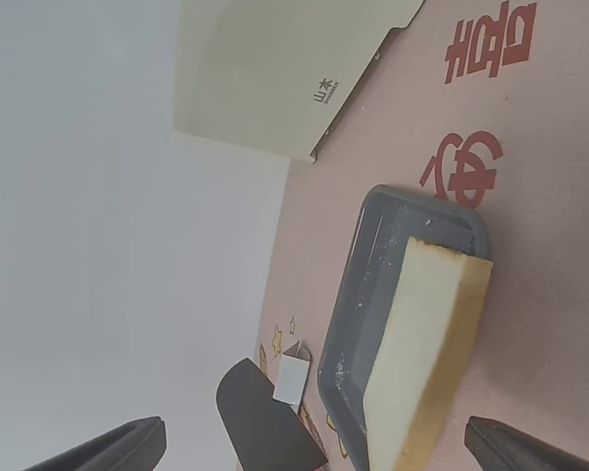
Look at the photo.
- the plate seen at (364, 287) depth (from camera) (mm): 208
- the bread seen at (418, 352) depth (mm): 105
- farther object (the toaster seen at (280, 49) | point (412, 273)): toaster seen at (280, 49)
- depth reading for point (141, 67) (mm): 387
